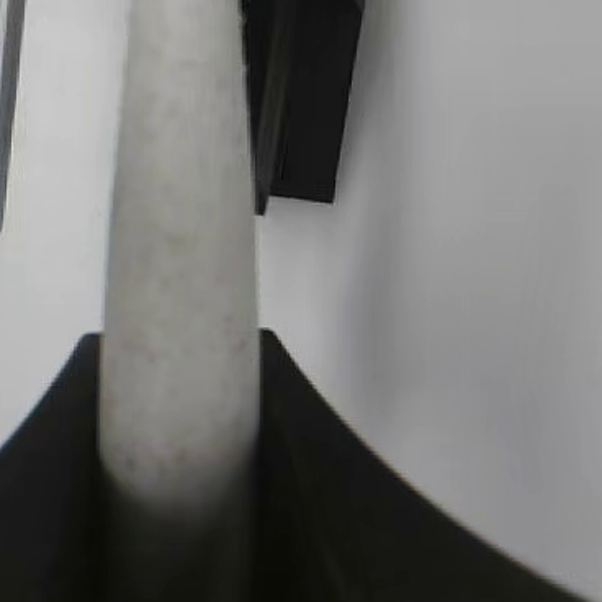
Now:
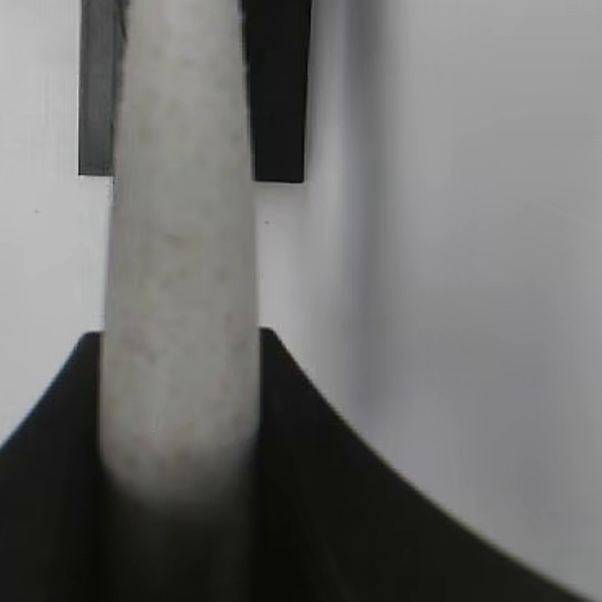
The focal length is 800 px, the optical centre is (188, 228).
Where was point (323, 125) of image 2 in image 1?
[356, 153]
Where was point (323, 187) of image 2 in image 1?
[350, 206]
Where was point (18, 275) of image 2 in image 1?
[77, 259]
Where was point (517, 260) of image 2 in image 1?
[516, 287]
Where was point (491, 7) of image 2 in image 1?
[512, 65]
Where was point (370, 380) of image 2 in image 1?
[377, 380]
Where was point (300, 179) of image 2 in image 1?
[331, 198]
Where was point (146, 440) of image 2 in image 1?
moved
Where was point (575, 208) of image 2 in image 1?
[570, 246]
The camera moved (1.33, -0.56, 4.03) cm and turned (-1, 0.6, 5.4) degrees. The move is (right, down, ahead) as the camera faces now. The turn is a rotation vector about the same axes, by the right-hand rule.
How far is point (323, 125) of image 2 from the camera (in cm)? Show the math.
Same point in image 1: (356, 153)
Lens distortion: small
With the camera's turn undone = (356, 153) rotated by (1, -0.6, -5.4) degrees = (339, 124)
Parallax in x = 339 - 323 = 16 px
Pixels from centre = 339 - 188 = 151 px
Depth = (focal length · move right - pixels from centre · move ahead) / parallax = (800 · 1.33 - 151 · 4.03) / 16 = (1064 - 608.53) / 16 = 455.47 / 16 = 28.5 cm
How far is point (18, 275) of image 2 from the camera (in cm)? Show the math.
Same point in image 1: (77, 259)
Lens distortion: small
With the camera's turn undone = (77, 259) rotated by (1, -0.6, -5.4) degrees = (71, 256)
Parallax in x = 71 - 18 = 53 px
Pixels from centre = 71 - 188 = -117 px
Depth = (focal length · move right - pixels from centre · move ahead) / parallax = (800 · 1.33 - (-117) · 4.03) / 53 = (1064 - (-471.51)) / 53 = 1535.51 / 53 = 29.0 cm
